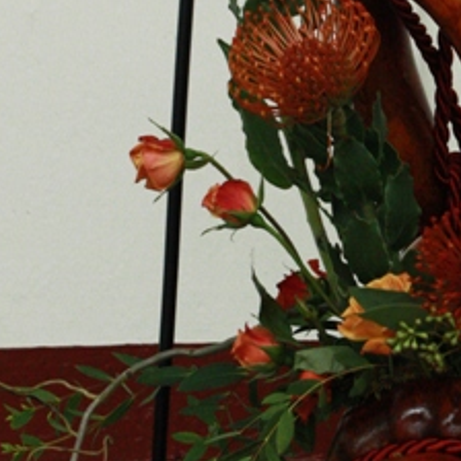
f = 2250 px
Prompt: Before I do anything, I need to know how wide the lower pincushion protea at pixel <301, 56> is. Tell me briefly.
Response: 10cm

Prompt: Depth of the lower pincushion protea at pixel <301, 56> from the viewer? Tell me briefly.
Response: About 138cm from the camera.

Prompt: What's the camera's distance to the curved pole hook at pixel <178, 122>? Answer in a sentence.
Response: I'd say 164cm.

